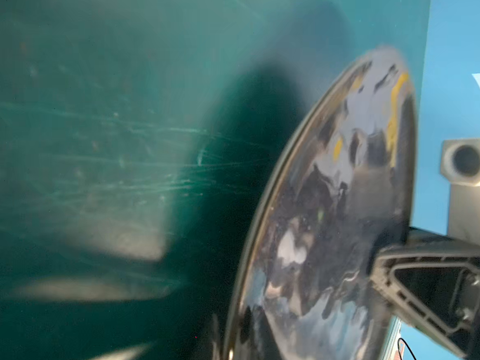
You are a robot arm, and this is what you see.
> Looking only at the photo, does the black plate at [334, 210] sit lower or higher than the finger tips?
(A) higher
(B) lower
(A)
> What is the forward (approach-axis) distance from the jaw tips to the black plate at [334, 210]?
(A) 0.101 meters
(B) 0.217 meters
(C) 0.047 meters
(C)
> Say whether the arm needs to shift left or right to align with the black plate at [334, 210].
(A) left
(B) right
(B)
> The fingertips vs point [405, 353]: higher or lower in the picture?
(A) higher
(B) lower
(A)
